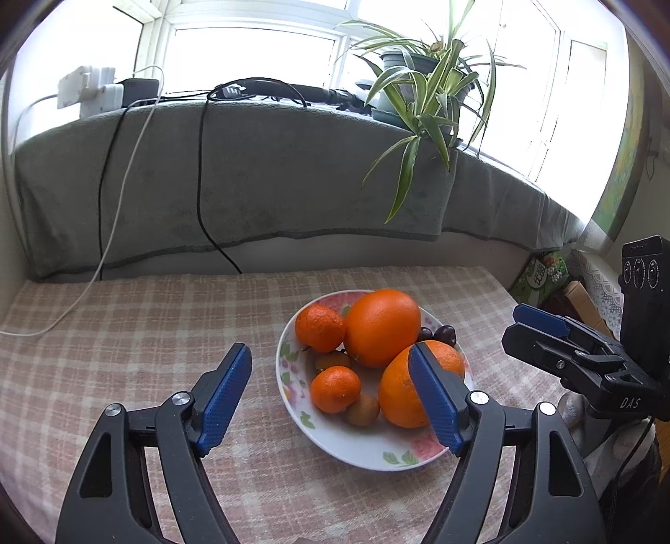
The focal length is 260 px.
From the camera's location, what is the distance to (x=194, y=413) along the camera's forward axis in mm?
64

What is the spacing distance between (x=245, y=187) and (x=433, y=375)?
267 millimetres

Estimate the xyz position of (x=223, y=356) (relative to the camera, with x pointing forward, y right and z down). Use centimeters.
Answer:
(21.1, -9.6, 7.0)

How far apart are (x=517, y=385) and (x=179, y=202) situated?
1.501ft

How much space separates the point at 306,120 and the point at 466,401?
0.933 ft

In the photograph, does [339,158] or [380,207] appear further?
[380,207]

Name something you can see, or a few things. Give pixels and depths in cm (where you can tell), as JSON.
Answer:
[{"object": "pink checked cloth", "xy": [146, 334], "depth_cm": 20.1}, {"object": "green carton", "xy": [540, 274], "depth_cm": 60.3}, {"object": "cherries", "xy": [443, 334]}, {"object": "grey-covered sill", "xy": [251, 167], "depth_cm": 25.7}]

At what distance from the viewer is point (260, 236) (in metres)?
0.318

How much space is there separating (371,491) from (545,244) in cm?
76.8

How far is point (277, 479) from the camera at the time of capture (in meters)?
0.140

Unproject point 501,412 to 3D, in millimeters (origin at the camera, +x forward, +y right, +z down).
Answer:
(60, 54, 43)

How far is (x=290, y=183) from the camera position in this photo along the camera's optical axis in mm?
287

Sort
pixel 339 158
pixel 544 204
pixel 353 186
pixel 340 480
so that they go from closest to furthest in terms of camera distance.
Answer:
pixel 340 480, pixel 339 158, pixel 353 186, pixel 544 204

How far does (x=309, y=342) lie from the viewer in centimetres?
19.4

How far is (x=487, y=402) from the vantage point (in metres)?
0.067

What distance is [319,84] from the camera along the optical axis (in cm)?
83.5

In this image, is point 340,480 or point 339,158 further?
point 339,158

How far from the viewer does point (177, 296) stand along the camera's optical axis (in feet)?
0.816
